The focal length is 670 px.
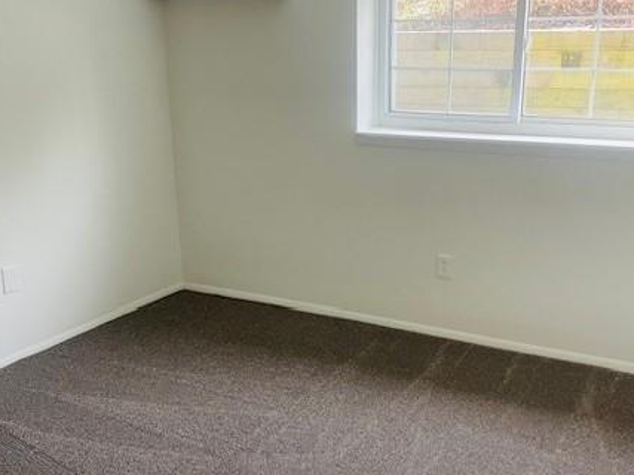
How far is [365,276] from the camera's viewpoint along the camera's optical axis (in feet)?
11.5

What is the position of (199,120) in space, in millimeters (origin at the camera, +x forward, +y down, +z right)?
(3786, -646, -647)

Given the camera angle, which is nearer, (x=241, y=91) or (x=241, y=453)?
(x=241, y=453)

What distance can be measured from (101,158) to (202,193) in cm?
61

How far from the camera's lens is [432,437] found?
8.10ft

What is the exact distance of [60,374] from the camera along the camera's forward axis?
10.00 feet

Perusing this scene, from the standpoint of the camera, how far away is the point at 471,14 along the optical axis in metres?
3.14

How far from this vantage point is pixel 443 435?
2478 mm

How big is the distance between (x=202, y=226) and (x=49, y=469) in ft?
6.08

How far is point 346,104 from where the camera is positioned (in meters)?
3.33

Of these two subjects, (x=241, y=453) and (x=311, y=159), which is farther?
(x=311, y=159)

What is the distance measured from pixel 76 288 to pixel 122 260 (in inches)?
12.8

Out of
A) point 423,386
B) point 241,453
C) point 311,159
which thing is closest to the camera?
point 241,453

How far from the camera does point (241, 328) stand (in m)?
3.52

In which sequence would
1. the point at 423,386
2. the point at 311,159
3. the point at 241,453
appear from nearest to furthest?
the point at 241,453, the point at 423,386, the point at 311,159

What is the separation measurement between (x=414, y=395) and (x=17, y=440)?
1.54 metres

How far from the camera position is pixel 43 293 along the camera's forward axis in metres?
3.30

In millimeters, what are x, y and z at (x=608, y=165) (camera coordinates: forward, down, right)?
(2779, -306, 1234)

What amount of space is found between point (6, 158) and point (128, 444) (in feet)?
4.62

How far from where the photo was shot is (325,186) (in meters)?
3.50

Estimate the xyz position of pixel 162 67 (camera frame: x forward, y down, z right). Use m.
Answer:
(3.78, -0.94, -0.85)

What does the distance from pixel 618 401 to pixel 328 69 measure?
6.63 feet
